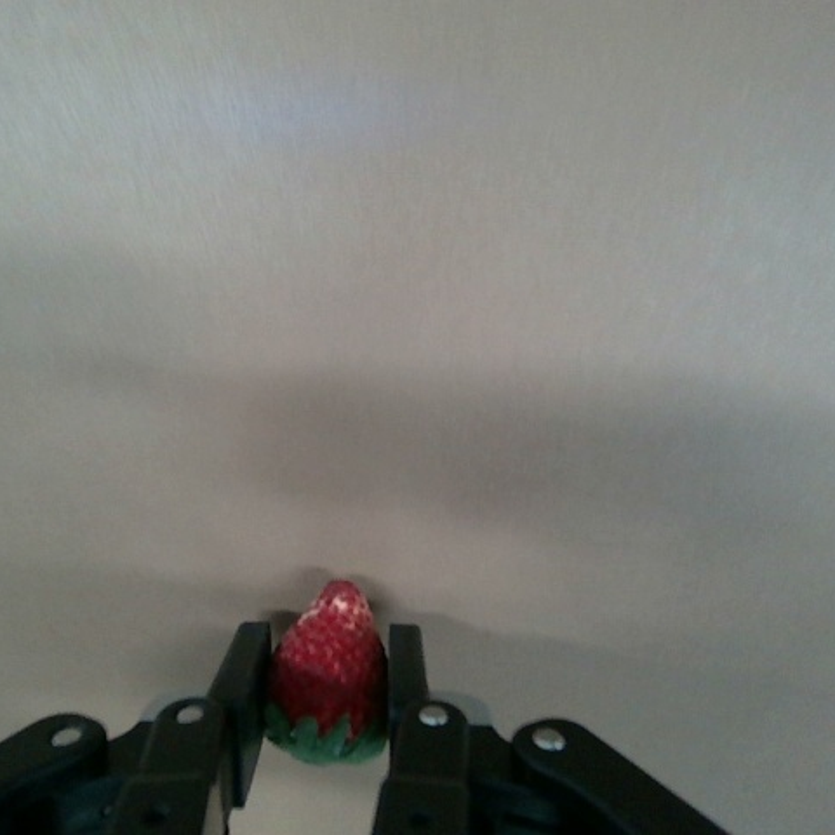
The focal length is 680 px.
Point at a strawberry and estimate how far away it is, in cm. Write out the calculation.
Position in the image: (329, 682)
Endpoints: (326, 585), (326, 762)
Size in the image = 762 − 585 = 177 px
True size ≈ 3.7 cm
Depth = focal length × true size ÷ size in the image = 680 × 3.7 ÷ 177 = 14.2 cm
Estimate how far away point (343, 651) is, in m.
0.142
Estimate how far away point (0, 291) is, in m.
0.149
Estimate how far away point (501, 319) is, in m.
0.151
